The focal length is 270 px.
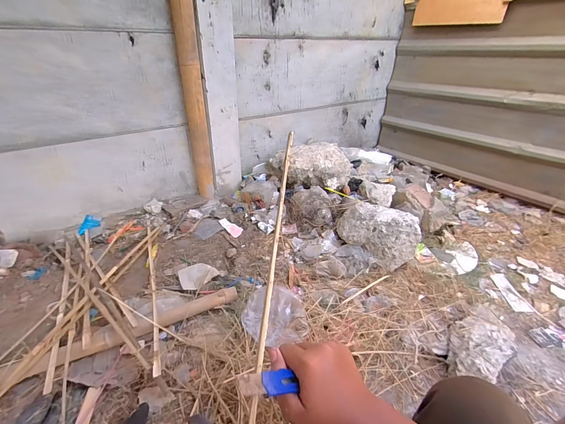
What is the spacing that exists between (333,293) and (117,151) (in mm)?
1144

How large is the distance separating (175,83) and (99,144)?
1.417ft

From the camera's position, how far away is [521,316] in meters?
1.03

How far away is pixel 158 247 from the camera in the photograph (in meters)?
1.23

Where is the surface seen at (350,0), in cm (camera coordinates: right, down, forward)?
(37.5, -117.2, 152.4)

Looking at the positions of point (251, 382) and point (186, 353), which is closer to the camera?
point (251, 382)

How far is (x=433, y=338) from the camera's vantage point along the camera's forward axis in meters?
0.91

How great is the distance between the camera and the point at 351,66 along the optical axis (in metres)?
1.77

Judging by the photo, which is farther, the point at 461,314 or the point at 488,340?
the point at 461,314

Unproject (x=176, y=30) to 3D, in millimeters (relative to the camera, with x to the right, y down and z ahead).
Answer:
(-435, -743, 1122)

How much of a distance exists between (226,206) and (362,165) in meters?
0.94

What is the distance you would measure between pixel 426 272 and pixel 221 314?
867mm

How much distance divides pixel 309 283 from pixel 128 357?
0.66 metres

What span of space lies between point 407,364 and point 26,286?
1.36 m

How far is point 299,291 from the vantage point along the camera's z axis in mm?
1075

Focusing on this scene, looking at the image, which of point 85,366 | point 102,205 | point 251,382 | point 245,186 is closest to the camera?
point 251,382

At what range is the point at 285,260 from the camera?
1.21m

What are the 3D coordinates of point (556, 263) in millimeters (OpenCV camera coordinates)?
(1220, 230, 1220)

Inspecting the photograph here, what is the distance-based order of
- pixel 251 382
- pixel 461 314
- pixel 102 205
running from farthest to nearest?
pixel 102 205 → pixel 461 314 → pixel 251 382

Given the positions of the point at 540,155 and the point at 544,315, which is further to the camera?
the point at 540,155

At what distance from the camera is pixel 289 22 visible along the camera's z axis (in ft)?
4.65

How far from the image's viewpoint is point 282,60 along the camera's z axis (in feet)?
4.93

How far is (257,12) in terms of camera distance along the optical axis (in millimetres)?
1306
